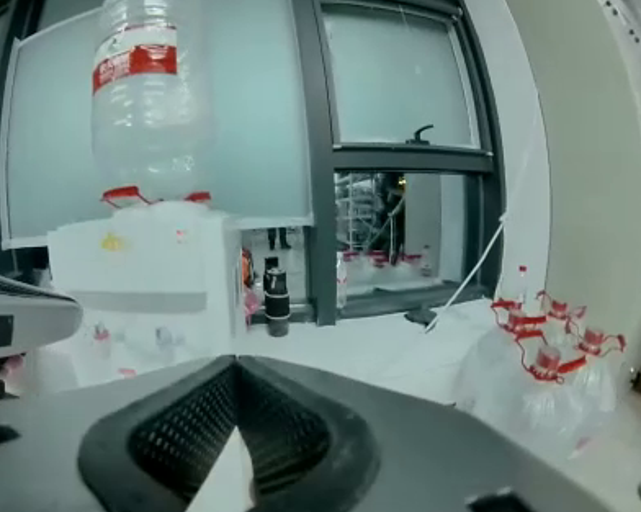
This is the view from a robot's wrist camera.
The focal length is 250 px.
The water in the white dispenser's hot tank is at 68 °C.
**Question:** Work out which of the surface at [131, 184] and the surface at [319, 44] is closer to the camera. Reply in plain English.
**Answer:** Looking at the surface at [131, 184] and the surface at [319, 44], the camera sits closer to the surface at [131, 184].

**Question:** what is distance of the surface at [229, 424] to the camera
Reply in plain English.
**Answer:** Relative to the camera, the surface at [229, 424] sits at a depth of 10 centimeters.

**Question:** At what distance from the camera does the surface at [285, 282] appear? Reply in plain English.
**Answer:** From the lens, the surface at [285, 282] is about 87 centimeters away.

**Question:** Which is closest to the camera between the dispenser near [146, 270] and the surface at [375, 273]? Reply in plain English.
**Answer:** Out of the dispenser near [146, 270] and the surface at [375, 273], closest to the camera is the dispenser near [146, 270].

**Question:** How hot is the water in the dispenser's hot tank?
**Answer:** The water in the hot tank is at 68 °C.

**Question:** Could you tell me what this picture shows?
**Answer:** A dark gripper is in front of a white water dispenser topped with a large clear jug, with a dark-framed window behind and a group of clear jugs with red handles on the right.

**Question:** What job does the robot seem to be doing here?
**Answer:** Possibly something at the water dispenser.

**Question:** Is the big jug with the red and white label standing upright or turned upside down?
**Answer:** It is turned upside down.

